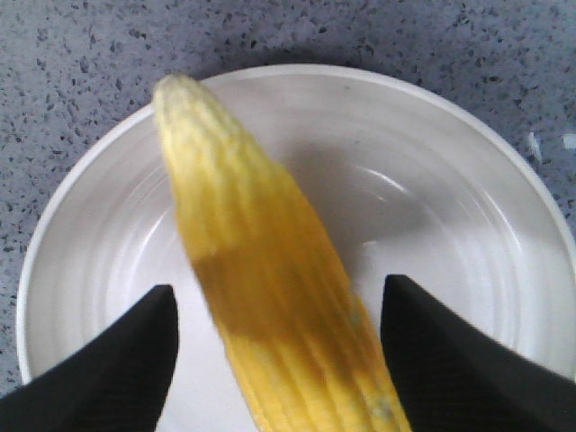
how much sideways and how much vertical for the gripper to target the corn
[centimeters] Right: 0.5 centimetres and down: 0.5 centimetres.
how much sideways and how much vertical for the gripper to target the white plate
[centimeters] Right: 5.3 centimetres and up: 1.3 centimetres.
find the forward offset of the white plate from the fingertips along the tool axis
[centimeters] 4.8 centimetres.
